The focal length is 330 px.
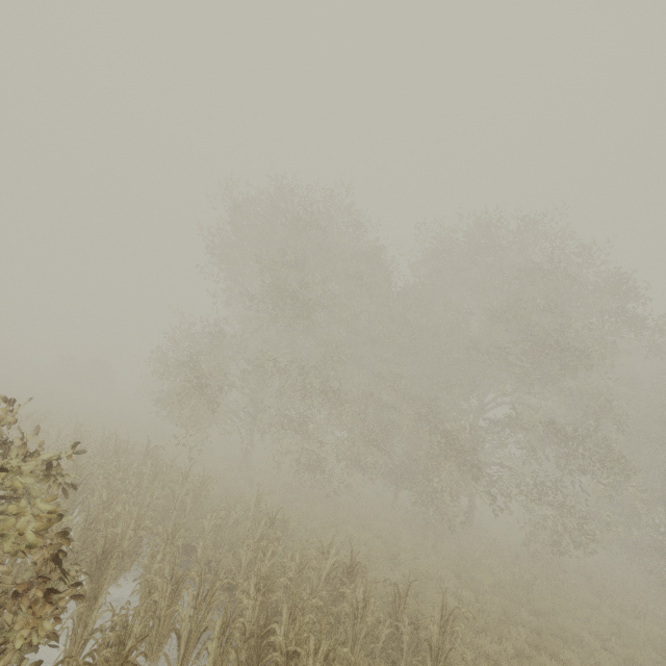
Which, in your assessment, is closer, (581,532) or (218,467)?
(581,532)

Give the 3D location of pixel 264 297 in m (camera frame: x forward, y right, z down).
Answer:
(15.48, -3.17, -1.67)

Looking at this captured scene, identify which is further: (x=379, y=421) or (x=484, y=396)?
(x=484, y=396)

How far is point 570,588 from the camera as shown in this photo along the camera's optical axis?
13.7m

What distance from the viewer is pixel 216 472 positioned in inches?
653

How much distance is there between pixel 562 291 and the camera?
690 inches

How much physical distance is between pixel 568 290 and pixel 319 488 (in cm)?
1795

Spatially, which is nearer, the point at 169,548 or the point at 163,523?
the point at 169,548

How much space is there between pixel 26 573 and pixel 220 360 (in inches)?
471

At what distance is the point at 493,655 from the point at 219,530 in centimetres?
786

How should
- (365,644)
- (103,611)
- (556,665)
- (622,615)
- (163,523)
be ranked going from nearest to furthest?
(103,611) < (365,644) < (556,665) < (163,523) < (622,615)

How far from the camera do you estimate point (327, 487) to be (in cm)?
1603

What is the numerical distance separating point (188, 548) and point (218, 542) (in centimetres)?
81

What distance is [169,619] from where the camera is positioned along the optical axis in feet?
19.5

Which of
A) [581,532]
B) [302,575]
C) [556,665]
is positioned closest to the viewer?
[302,575]

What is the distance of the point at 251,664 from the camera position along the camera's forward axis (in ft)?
18.4

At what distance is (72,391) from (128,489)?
2657cm

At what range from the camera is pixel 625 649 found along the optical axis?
951cm

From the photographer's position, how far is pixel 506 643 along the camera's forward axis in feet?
27.4

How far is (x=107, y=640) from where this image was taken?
4.55 meters

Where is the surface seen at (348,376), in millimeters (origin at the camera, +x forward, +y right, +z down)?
(19312, 875, 2505)

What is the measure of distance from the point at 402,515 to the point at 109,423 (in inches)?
706

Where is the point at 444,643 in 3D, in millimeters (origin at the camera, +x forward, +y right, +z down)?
(6355, 2135, 5928)
